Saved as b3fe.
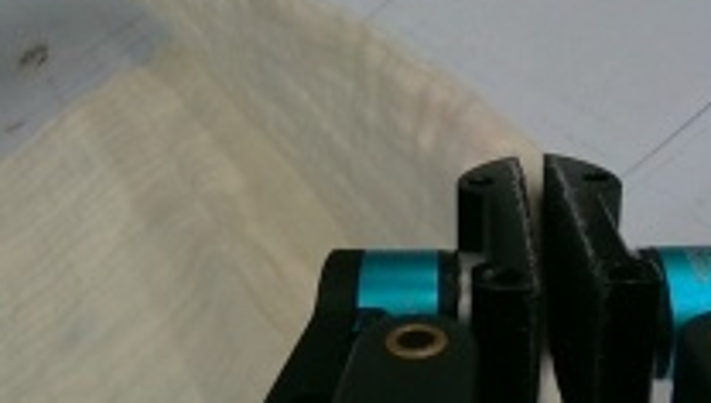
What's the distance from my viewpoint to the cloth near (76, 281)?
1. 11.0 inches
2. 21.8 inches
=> 1.
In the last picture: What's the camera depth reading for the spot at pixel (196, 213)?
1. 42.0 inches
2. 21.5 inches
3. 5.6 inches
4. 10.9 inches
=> 4.
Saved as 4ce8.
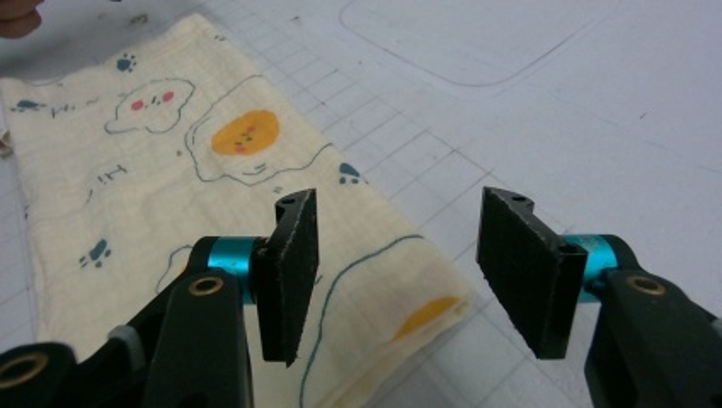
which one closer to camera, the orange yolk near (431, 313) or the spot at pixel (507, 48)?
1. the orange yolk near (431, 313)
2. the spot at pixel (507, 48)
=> 1.
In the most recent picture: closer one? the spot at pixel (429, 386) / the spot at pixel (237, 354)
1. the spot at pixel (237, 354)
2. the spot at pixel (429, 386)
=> 1.
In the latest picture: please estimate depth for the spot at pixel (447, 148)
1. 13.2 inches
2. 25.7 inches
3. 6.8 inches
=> 3.
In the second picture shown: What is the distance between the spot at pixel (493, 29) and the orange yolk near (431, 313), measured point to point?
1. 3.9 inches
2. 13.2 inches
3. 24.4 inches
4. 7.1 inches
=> 4.
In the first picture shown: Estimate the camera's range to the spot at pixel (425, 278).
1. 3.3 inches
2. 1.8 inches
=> 1.
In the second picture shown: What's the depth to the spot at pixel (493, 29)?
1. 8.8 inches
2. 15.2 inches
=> 1.
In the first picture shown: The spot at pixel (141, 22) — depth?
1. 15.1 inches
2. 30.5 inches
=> 1.
